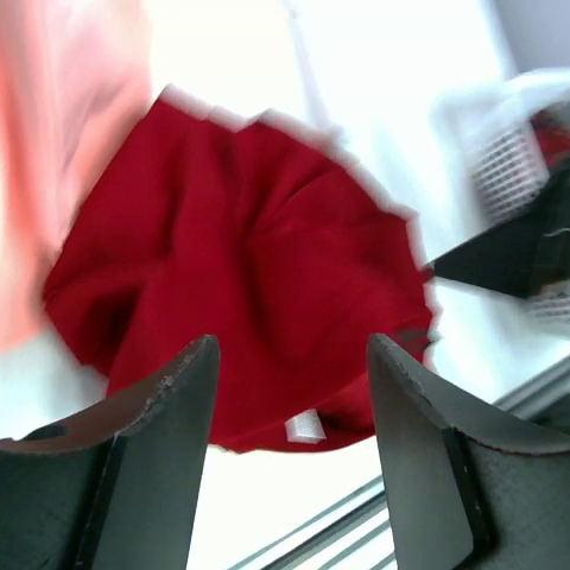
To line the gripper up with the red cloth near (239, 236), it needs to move 4.5 cm to the left.
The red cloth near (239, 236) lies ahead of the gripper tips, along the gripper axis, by 19.6 cm.
